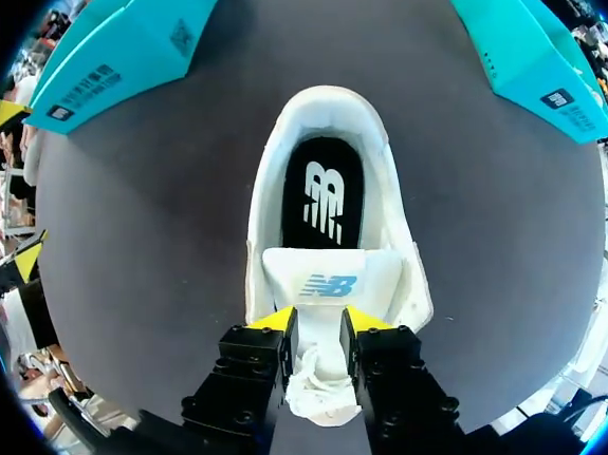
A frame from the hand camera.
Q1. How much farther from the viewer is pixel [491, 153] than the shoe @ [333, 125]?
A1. 9 centimeters

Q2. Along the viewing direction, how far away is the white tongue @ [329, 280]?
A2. 10 centimeters

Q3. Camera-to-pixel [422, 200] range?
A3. 20 centimeters

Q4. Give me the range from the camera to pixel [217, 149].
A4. 21 centimeters

